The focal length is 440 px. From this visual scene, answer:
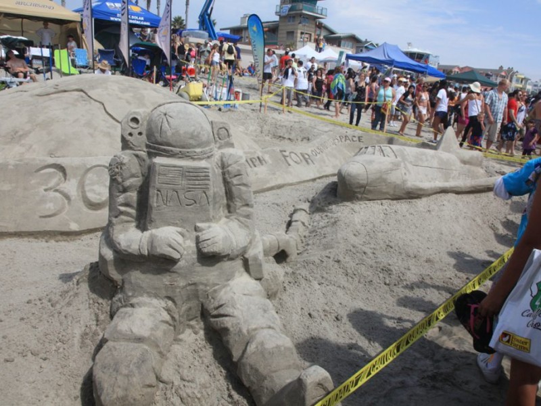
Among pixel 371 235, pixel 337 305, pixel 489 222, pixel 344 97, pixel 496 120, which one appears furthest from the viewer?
pixel 344 97

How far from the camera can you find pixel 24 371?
101 inches

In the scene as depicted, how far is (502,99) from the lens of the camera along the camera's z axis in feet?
29.6

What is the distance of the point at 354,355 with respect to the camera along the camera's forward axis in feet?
10.2

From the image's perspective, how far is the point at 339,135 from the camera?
794cm

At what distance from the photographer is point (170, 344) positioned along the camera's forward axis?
2.74 metres

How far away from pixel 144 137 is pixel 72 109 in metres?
2.88

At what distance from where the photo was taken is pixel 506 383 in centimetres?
285

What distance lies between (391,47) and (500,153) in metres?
8.98

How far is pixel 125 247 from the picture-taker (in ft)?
8.86

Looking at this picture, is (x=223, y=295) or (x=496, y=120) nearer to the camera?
(x=223, y=295)

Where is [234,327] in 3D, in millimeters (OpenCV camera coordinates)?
(-217, 747, 2645)

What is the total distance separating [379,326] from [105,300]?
6.81 feet

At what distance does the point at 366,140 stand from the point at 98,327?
6343 millimetres

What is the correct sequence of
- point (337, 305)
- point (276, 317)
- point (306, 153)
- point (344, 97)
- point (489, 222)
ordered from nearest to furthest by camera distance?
1. point (276, 317)
2. point (337, 305)
3. point (489, 222)
4. point (306, 153)
5. point (344, 97)

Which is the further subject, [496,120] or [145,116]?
[496,120]

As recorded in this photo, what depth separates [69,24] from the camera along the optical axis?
50.1ft

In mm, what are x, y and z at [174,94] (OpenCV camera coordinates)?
(-1385, -1559, 6348)

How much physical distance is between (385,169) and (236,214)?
9.92 feet

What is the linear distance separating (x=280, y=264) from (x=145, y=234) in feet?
6.32

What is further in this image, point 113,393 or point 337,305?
point 337,305

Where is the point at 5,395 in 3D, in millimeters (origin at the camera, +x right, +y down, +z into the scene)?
(-1444, 1050, 2410)

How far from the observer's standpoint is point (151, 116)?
2.82 meters
